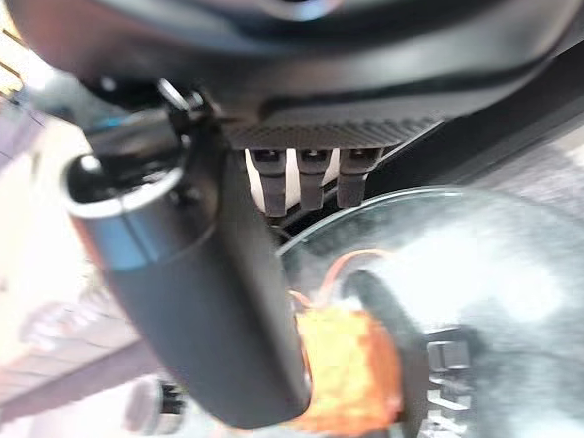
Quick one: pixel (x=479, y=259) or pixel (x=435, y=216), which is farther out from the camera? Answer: pixel (x=435, y=216)
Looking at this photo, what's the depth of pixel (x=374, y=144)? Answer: 82mm
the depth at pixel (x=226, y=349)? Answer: 71mm
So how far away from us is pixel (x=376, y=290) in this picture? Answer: 300mm
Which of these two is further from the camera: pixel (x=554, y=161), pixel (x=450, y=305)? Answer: pixel (x=554, y=161)
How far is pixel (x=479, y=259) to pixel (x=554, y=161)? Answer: 481mm
